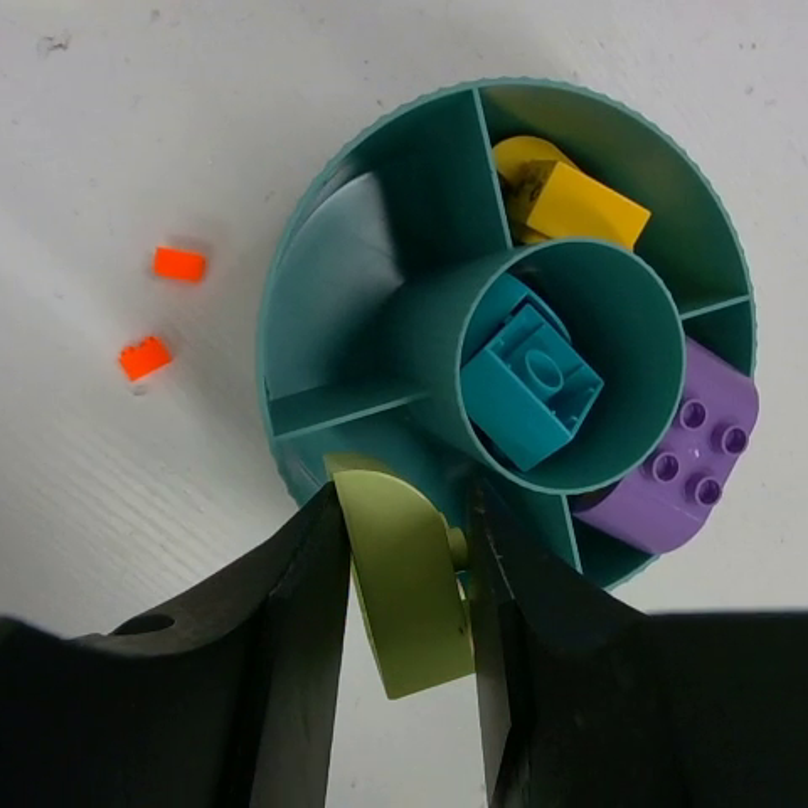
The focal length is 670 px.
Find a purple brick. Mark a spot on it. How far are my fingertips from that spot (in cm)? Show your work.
Where the fingertips would meet: at (410, 495), depth ≈ 14.9 cm
Purple brick: at (677, 453), depth ≈ 18.3 cm
Ahead = object depth − fingertip depth = 18.3 − 14.9 = 3.4 cm
Right of the fingertips ≈ 7.2 cm
Down from the fingertips ≈ -0.7 cm
Total distance = √(ahead² + right² + down²) = √(3.4² + 7.2² + (-0.7)²) = 8.0 cm
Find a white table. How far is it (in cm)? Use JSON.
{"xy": [61, 133], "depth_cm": 22.6}
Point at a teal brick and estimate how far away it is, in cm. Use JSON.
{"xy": [531, 384], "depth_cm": 17.4}
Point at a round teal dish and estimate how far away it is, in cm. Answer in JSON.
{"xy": [431, 186], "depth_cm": 21.0}
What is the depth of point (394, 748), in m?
0.290
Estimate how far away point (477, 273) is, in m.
0.168
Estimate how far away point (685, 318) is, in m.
0.212
